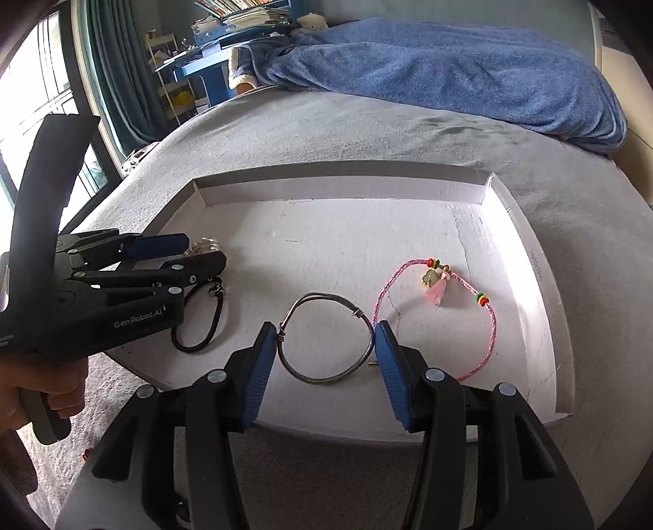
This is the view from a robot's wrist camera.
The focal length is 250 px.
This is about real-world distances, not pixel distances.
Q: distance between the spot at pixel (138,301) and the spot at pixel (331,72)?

About 83.8 cm.

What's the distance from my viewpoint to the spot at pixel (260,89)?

The camera is 66.5 cm from the spot at pixel (260,89).

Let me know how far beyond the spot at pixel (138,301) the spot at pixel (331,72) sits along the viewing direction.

Just about 53.2 cm.

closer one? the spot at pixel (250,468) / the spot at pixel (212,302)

The spot at pixel (250,468) is in front.

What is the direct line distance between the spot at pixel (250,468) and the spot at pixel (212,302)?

Looks like 11.2 cm.

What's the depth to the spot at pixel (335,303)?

The depth is 15.2 cm.

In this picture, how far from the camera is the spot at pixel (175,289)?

It's roughly 10.9 cm from the lens.

